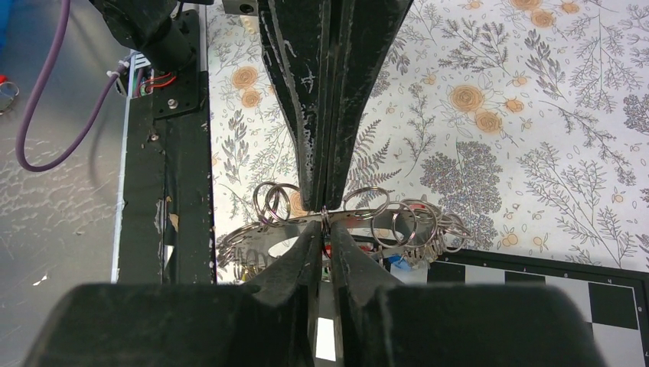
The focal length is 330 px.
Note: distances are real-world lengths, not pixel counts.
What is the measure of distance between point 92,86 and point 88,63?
5.6cm

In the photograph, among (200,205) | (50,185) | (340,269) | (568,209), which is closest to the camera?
(340,269)

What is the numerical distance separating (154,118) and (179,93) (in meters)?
0.051

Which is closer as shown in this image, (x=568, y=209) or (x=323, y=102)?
(x=323, y=102)

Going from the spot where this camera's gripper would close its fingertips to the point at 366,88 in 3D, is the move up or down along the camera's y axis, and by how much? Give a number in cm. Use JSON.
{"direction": "up", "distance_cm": 5.0}

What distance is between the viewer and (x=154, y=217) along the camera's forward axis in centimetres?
41.2

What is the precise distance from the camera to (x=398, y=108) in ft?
1.375

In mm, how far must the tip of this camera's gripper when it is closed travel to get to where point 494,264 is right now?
240

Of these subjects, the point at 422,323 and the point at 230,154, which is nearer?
the point at 422,323

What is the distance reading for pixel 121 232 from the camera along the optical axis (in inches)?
16.24

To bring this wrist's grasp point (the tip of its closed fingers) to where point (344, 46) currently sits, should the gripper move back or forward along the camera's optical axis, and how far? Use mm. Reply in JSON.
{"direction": "back", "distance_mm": 50}

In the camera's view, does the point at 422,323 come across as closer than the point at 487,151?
Yes

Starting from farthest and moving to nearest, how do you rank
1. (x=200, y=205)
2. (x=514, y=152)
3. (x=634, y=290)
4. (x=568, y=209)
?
(x=200, y=205), (x=514, y=152), (x=568, y=209), (x=634, y=290)

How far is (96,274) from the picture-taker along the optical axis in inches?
15.65

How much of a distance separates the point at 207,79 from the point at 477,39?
38.3 cm

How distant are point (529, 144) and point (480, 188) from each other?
8.0 cm

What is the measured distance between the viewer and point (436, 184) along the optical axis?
376 millimetres

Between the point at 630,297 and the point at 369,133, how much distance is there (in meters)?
0.299

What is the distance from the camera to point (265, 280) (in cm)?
8.2

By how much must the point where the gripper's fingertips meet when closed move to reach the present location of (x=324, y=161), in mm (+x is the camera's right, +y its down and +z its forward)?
(0, -27, -31)

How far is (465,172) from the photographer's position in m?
0.375

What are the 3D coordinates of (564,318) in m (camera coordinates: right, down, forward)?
(0.023, 0.013, 0.032)

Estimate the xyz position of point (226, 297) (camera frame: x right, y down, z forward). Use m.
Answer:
(-0.010, 0.011, 0.033)

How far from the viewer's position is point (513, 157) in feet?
1.224

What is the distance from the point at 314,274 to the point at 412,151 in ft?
1.056

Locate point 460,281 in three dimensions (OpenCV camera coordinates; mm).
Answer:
(128, 91, 318)

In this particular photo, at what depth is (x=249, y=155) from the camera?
42.7 centimetres
